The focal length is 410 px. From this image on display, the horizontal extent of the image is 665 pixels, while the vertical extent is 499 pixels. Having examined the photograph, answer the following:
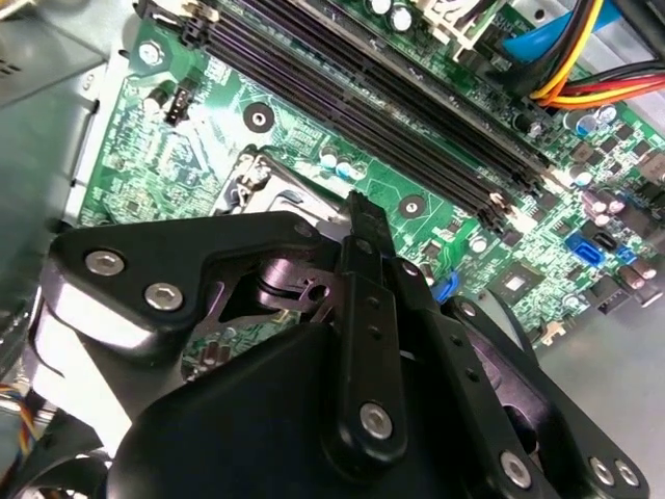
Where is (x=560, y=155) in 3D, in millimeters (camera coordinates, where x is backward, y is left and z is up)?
(-170, -95, 38)

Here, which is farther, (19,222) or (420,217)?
(420,217)

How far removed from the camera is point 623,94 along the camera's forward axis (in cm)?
11.8

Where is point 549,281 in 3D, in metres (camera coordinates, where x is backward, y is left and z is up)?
(-0.207, -0.110, -0.018)

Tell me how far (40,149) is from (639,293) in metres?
0.259

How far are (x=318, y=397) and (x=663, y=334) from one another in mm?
198

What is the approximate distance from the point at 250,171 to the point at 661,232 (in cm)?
16.9

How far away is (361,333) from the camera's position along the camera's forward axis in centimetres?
8.2

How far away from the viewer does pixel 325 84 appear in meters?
0.149

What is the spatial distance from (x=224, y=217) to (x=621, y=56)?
166mm

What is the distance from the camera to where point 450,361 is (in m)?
0.087

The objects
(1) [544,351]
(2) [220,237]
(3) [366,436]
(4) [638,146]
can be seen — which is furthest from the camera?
(1) [544,351]

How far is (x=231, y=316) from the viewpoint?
106 mm

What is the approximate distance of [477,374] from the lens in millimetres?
87

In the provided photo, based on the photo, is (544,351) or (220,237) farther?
(544,351)

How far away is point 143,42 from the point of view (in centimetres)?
14.3

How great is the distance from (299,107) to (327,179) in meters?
0.033

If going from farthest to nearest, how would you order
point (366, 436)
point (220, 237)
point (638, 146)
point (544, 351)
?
point (544, 351) > point (638, 146) > point (220, 237) > point (366, 436)

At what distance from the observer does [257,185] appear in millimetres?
172

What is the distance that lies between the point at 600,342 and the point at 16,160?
0.871 ft

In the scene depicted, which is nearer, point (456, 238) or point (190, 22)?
point (190, 22)

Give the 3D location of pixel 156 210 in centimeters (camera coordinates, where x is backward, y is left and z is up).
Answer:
(-18.2, 7.8, 1.6)

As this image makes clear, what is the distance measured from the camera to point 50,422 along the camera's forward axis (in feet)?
0.539
